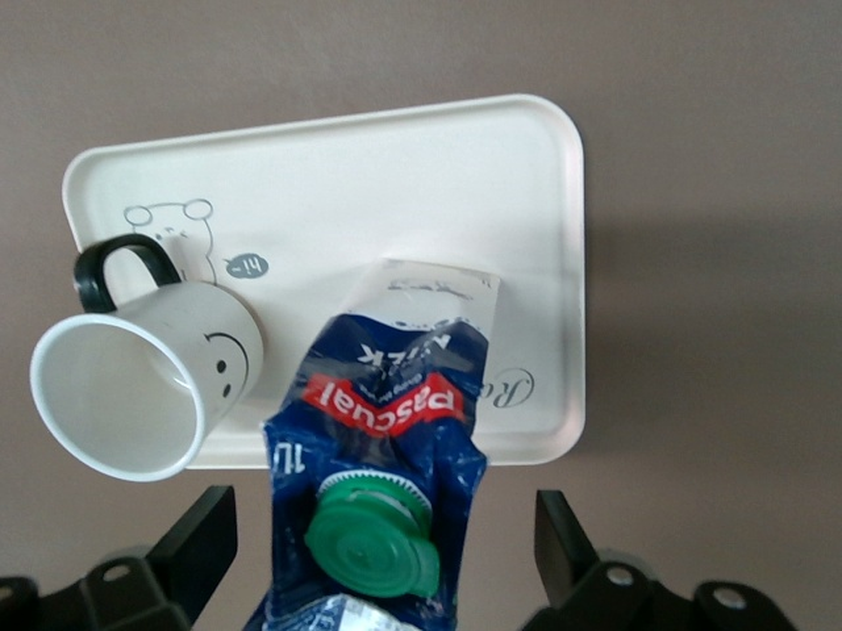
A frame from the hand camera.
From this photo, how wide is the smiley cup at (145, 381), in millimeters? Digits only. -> 87
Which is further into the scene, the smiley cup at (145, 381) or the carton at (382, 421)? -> smiley cup
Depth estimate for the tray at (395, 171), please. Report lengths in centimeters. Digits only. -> 28.6
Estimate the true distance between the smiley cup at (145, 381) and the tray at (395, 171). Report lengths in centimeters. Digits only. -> 20.9
